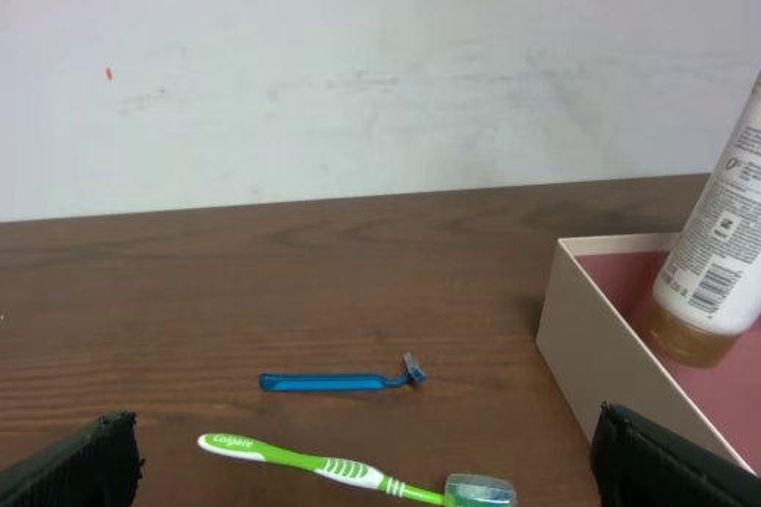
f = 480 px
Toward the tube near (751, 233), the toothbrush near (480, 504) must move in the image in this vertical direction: up.
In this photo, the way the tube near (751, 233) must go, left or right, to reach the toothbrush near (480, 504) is left.
